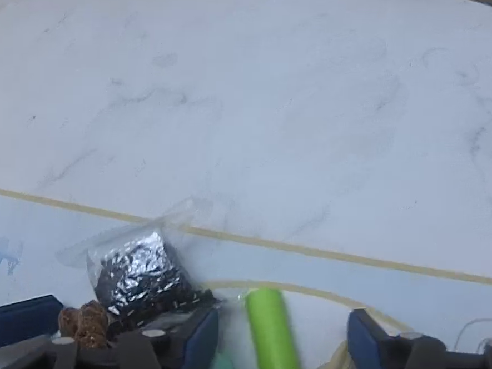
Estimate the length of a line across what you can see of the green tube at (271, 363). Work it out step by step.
Physical size ≈ 1.6 cm
Opposite edges: (258, 367), (297, 357)
Size in the image = √((297 − 258)² + (367 − 357)²) = 40 px
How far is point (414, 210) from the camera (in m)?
0.213
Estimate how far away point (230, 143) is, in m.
0.236
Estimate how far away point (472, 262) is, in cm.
19.7
